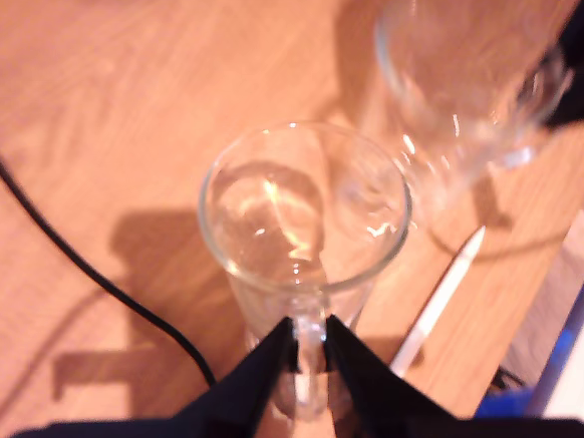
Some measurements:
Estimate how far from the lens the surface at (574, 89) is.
0.158 metres
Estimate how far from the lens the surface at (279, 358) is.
0.102 metres
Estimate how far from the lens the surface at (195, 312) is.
0.242 metres
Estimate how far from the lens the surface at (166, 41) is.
0.301 metres
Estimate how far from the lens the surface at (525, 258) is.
0.270 metres
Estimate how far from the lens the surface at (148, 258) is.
0.250 metres
